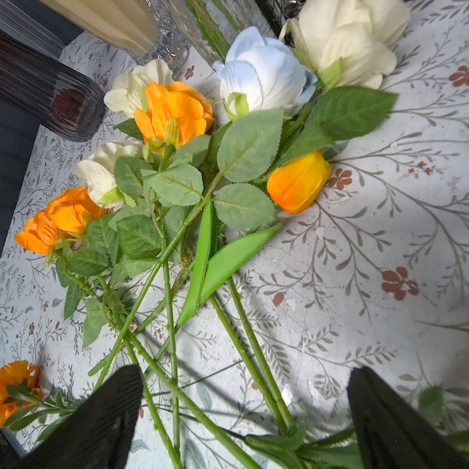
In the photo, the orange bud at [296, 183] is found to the right of the gripper.
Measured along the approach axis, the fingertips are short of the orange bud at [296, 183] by 108 millimetres.
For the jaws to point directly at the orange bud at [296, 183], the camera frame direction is up.
